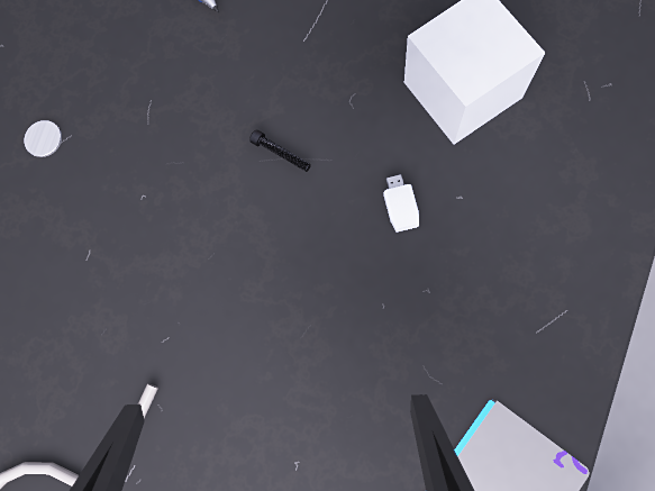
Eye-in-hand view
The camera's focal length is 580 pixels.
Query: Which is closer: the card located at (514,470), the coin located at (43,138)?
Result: card
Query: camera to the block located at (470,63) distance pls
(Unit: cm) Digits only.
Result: 26.8
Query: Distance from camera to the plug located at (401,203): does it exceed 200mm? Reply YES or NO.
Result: YES
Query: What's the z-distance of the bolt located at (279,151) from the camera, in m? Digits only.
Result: 0.308
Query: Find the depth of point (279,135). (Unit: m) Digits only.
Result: 0.317
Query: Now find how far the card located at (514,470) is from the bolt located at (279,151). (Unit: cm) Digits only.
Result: 19.4
